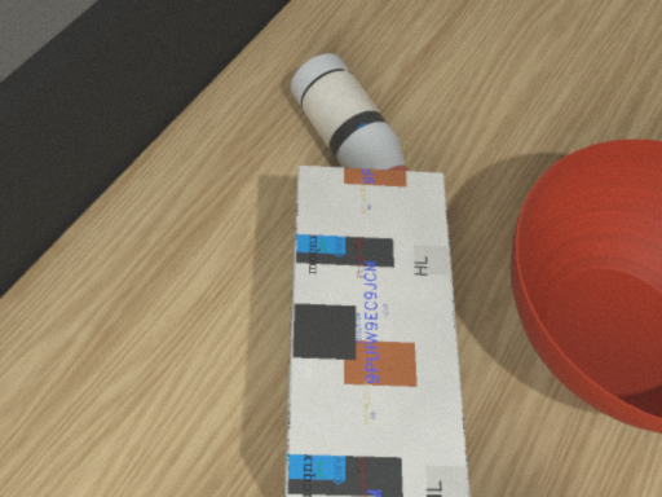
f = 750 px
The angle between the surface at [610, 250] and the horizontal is 48 degrees.
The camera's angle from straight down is 30 degrees.
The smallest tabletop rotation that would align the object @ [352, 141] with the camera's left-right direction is 61 degrees.
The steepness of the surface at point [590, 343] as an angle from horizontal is 0 degrees.
